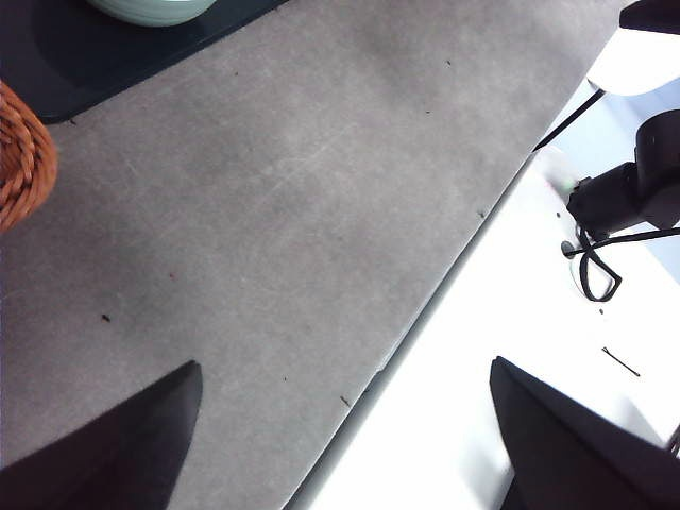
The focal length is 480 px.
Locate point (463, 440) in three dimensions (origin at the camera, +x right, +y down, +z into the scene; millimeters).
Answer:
(88, 140, 367)

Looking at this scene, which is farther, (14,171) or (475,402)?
(475,402)

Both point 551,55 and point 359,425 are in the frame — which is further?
point 551,55

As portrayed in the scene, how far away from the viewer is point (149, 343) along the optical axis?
0.280m

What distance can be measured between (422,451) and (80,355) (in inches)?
9.12

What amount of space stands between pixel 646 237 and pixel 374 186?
27.7 cm

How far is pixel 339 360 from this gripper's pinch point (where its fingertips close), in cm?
21.7

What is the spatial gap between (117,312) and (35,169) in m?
0.091

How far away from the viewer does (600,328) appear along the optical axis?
19.05 inches

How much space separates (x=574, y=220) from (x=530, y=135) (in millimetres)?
101

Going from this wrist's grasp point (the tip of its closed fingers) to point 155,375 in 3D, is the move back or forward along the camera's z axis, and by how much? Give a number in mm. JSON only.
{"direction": "forward", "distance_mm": 154}

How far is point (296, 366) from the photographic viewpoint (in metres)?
0.320

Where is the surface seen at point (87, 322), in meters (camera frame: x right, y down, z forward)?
(-0.144, 0.037, 0.268)

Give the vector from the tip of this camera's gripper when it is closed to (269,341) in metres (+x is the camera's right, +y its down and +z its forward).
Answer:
(-0.052, 0.027, 0.192)

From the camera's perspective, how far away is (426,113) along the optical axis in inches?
17.71

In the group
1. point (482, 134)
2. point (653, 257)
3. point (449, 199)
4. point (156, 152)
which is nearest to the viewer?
point (156, 152)

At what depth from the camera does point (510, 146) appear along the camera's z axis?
49.6cm

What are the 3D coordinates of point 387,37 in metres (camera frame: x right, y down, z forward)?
(0.037, -0.203, 0.452)

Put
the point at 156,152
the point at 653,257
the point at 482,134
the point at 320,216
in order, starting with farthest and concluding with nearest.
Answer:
the point at 653,257 > the point at 482,134 > the point at 320,216 > the point at 156,152

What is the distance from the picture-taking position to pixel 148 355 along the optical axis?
0.912ft

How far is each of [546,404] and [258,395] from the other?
0.236 m

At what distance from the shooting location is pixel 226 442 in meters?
0.286

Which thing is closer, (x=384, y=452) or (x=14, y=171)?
(x=14, y=171)

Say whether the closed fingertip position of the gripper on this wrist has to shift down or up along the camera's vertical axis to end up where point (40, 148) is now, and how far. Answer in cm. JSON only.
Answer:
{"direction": "up", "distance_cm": 7.9}

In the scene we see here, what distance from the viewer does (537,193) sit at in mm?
495

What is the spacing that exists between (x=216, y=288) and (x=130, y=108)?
0.422ft

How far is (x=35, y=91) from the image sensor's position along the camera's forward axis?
0.284 metres
